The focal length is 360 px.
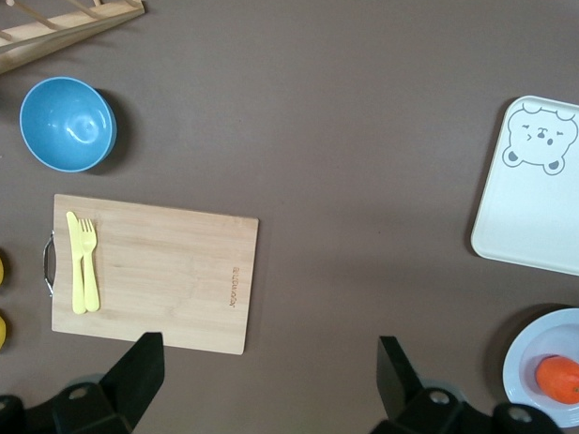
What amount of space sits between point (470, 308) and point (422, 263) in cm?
12.0

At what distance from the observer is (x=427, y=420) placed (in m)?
0.096

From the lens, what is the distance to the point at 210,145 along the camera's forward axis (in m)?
0.582

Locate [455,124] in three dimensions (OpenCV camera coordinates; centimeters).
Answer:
(26.5, -14.8, 57.4)

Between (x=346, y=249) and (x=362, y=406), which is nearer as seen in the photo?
(x=346, y=249)

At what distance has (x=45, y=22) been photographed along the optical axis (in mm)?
499

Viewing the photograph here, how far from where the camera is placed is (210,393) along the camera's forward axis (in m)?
0.648

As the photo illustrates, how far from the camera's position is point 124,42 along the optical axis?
56.0cm

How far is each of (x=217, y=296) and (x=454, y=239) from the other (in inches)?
16.09

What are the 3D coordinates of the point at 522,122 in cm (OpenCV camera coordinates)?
(37.0, -15.1, 56.9)

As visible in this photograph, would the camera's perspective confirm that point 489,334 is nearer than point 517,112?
No

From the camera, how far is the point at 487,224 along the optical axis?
1.944 ft

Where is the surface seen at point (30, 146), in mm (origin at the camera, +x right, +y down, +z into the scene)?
(-379, -103, 533)

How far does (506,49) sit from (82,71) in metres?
0.661

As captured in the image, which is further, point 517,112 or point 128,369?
point 517,112

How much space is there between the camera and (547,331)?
61.1cm

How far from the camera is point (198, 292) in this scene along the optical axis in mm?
609

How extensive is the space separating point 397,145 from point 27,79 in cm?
59.2

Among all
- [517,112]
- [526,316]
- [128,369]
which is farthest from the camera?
[526,316]

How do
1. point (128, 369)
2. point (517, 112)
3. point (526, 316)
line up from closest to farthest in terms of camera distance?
point (128, 369)
point (517, 112)
point (526, 316)

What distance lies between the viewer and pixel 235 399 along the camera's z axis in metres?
0.650

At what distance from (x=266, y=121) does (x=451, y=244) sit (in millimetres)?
368

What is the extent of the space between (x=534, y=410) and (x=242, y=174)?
1.725 feet
